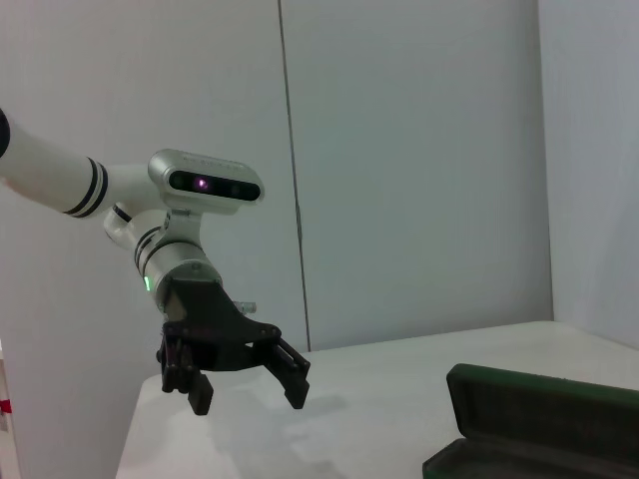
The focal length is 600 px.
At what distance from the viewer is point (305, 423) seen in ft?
2.00

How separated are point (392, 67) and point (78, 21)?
40.2cm

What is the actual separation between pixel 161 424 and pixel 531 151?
2.078 feet

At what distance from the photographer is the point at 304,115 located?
81.0 centimetres

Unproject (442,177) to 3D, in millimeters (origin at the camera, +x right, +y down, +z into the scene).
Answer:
(168, -92, 870)

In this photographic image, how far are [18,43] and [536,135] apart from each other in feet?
2.30

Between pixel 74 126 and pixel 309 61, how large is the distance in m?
0.31

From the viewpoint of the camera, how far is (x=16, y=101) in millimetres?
729

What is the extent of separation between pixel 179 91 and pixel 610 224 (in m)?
0.57

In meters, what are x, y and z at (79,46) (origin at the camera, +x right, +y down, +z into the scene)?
(-0.298, -0.236, 0.738)

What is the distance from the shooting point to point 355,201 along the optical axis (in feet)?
2.77

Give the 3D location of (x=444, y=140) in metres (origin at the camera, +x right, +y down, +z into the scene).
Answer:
(0.169, -0.144, 0.863)

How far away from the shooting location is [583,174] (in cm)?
80.8

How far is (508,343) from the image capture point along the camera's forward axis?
826mm

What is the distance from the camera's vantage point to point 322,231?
838mm

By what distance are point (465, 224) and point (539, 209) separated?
0.398ft

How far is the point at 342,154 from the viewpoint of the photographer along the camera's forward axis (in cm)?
83.0

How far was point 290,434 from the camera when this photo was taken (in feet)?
1.93
